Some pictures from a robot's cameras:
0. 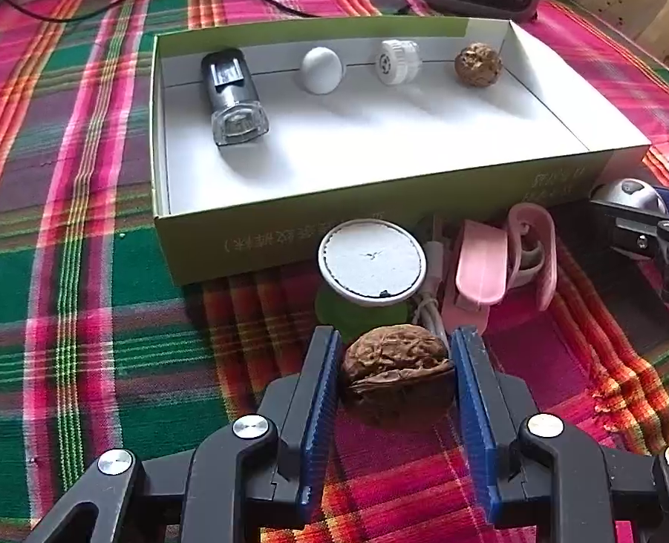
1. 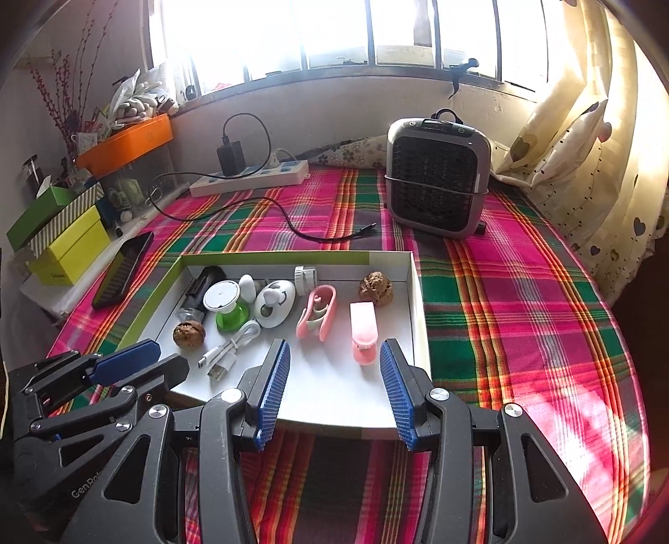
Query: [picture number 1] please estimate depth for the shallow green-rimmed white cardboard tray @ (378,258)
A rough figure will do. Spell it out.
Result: Two hundred nineteen millimetres.
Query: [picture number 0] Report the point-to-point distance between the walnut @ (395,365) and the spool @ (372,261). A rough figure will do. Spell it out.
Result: Forty-one millimetres.
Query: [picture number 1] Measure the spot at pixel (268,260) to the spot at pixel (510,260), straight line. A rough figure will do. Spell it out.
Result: Two hundred sixty-five millimetres.
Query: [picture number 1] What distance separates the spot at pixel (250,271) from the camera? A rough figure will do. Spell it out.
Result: Two hundred forty-seven millimetres.
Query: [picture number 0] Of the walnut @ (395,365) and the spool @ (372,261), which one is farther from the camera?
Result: The spool.
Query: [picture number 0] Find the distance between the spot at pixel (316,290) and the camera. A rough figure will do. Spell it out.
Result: One hundred seventy millimetres.
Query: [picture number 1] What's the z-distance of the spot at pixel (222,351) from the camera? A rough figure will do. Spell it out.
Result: One hundred eighty-nine millimetres.
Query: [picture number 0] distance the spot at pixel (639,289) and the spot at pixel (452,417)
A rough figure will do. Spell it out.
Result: One hundred sixteen millimetres.
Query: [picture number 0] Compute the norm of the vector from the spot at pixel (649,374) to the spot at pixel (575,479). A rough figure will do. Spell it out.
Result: One hundred twenty-four millimetres.
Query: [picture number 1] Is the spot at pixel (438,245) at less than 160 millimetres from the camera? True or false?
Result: False.
